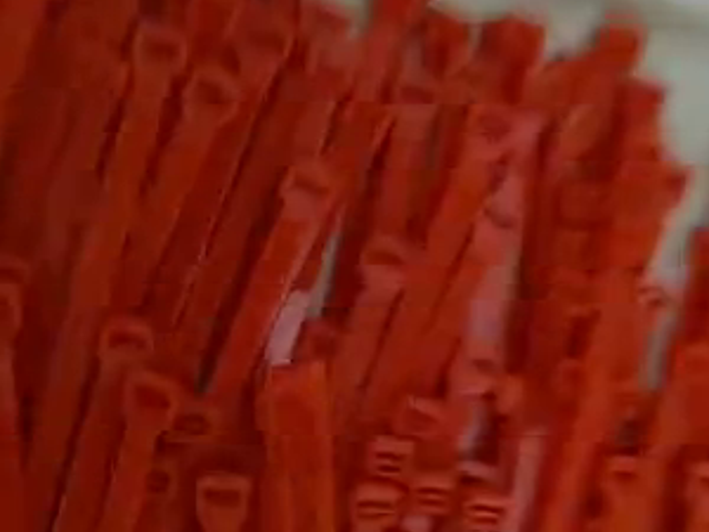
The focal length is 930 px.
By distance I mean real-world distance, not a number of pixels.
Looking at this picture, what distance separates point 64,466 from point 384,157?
7.9 centimetres

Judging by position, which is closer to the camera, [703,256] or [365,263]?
[365,263]

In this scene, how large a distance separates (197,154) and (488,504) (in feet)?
0.269

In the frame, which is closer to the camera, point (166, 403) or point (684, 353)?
point (166, 403)

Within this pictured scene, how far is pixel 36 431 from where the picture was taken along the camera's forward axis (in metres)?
0.153

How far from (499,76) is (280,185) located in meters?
0.048

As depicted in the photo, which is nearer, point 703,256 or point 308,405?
point 308,405

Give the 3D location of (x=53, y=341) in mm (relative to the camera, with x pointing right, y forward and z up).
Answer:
(-52, 156, -13)

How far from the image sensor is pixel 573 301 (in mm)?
178

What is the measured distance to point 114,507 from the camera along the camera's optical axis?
155 mm

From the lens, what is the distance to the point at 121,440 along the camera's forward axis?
15.6 centimetres

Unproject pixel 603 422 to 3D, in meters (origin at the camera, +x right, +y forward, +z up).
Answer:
(0.047, 0.175, -0.030)

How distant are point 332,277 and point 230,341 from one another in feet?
0.072

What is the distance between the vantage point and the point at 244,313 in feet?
0.535

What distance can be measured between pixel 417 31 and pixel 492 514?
3.56 inches

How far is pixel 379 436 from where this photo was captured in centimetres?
16.6

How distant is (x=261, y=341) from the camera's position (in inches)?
6.43

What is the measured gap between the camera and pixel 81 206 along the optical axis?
0.157 meters

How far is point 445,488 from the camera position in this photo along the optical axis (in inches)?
6.61

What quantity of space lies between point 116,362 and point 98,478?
0.067 ft

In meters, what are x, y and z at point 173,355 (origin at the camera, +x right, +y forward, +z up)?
(-0.032, 0.160, -0.016)
